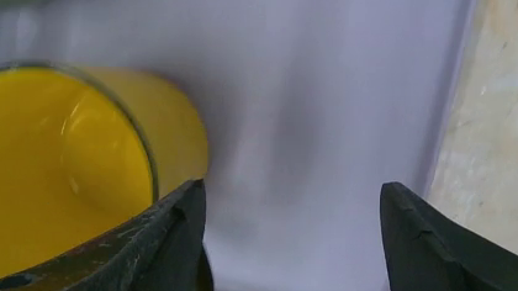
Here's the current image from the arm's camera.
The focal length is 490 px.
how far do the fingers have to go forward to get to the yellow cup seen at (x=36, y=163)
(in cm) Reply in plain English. The approach-axis offset between the TCP and the yellow cup seen at (x=36, y=163) is 5.2 centimeters.
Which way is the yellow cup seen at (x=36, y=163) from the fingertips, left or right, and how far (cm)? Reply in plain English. Seen from the wrist camera, the yellow cup seen at (x=36, y=163) is offset from the fingertips by 12.2 centimeters to the left.
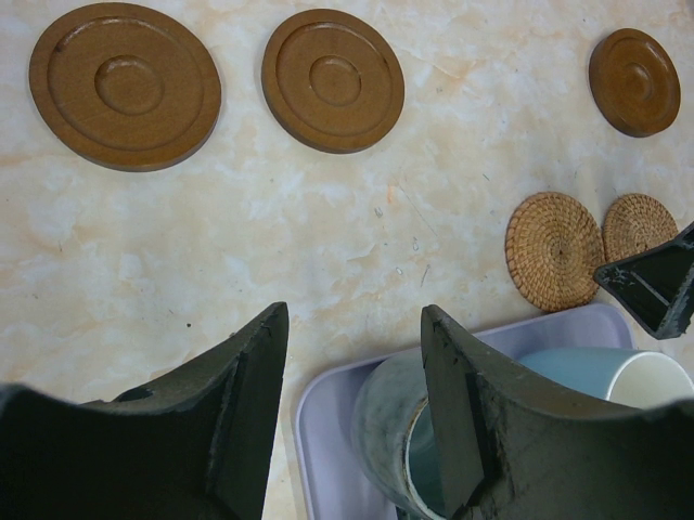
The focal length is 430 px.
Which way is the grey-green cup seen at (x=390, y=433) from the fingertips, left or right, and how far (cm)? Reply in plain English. Seen from the wrist camera, the grey-green cup seen at (x=390, y=433) is offset from the fingertips by 1.9 centimeters to the right.
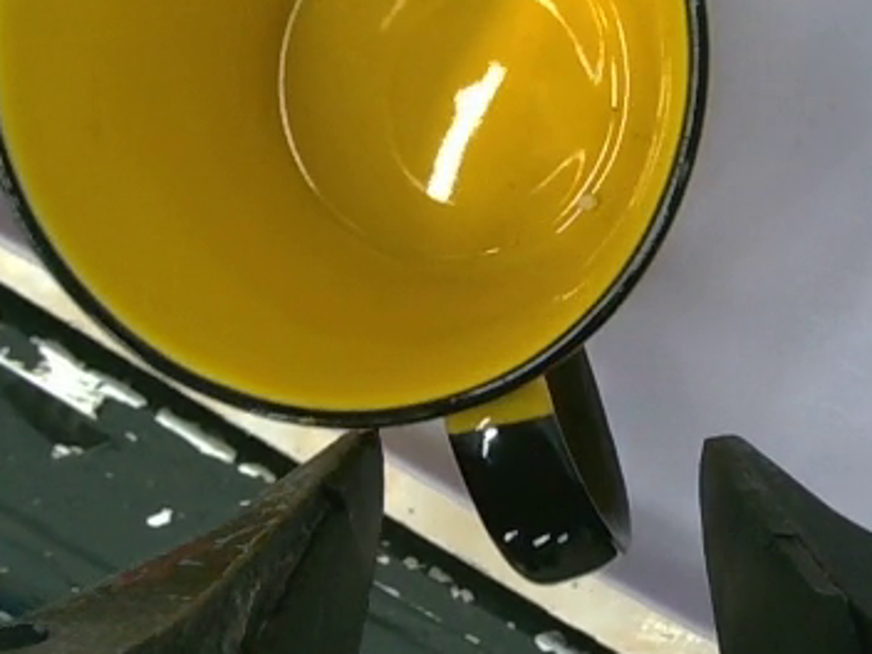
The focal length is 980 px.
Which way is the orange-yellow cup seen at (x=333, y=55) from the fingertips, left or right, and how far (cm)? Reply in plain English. Seen from the wrist camera, the orange-yellow cup seen at (x=333, y=55) is offset from the fingertips by 4.0 centimeters to the left.
